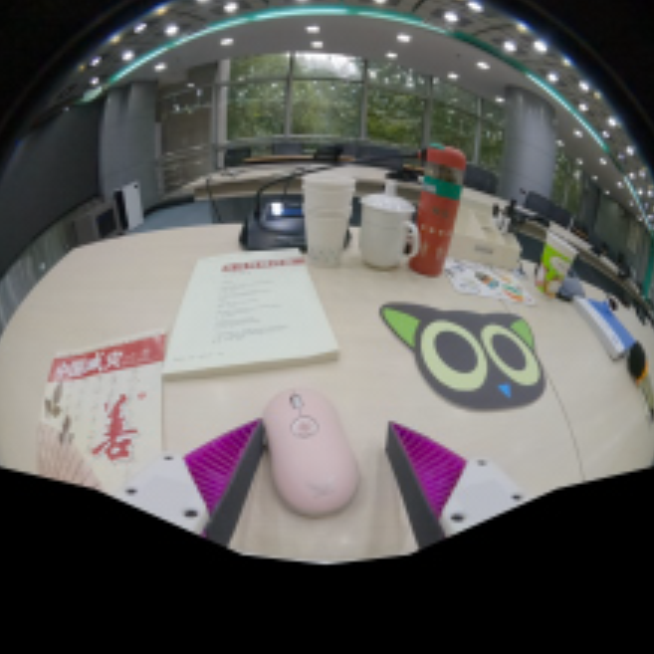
Distance, the point at (171, 380) to the point at (374, 117)?
a) 1059.2 centimetres
b) 534.2 centimetres
b
How much depth separates the point at (177, 377) from the point at (434, 261)?
a) 17.1 centimetres
b) 27.9 centimetres
c) 6.4 centimetres
d) 10.5 centimetres
a
does the point at (120, 309) sit closer to the lens than the point at (374, 117) does
a) Yes
b) No
a
Where along the depth axis is the point at (449, 135), counting from the camera?
a) 375.9 centimetres
b) 735.8 centimetres
a
At what distance from the camera does the point at (324, 189) appear?
a) 57.3 centimetres
b) 181.5 centimetres
c) 32.2 centimetres
d) 102.0 centimetres
c
Give me the depth of the point at (171, 380).
a) 22.4 centimetres
b) 10.4 centimetres
a
